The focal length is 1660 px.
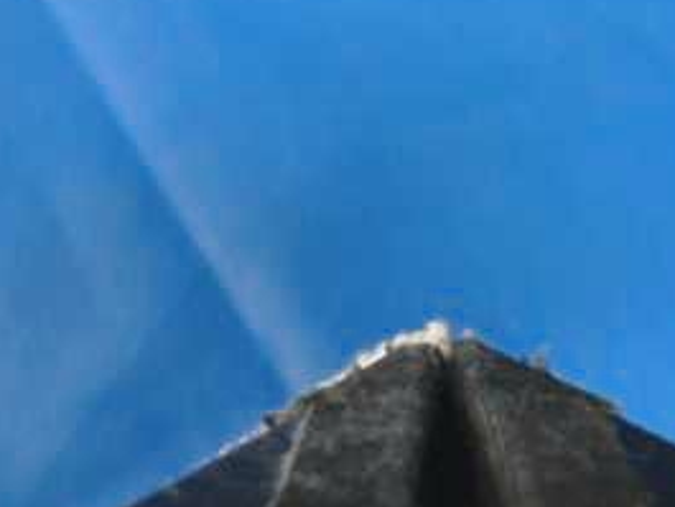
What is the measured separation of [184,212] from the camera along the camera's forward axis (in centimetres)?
32.5

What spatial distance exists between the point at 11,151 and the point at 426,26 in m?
0.085

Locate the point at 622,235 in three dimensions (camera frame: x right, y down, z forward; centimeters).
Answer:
(5.3, -0.3, 30.7)

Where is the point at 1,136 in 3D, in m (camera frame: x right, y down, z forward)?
(-0.066, -0.023, 0.332)

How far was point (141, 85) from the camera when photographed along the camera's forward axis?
0.334m

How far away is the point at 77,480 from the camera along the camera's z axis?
1.019 ft

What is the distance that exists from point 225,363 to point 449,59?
0.073 meters

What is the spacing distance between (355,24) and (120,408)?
0.087 m

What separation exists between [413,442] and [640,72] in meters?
0.205

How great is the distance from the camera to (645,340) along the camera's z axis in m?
0.301

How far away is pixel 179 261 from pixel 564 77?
0.270 ft

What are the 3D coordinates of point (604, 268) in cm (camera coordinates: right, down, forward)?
(5.0, 0.3, 30.6)

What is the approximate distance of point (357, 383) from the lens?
0.458 ft

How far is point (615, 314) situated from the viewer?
0.303 metres

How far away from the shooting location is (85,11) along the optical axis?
0.339 meters

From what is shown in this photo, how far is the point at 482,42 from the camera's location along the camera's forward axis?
12.62 inches

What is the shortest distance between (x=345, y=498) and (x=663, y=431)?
0.196 meters

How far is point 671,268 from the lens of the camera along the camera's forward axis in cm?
30.5
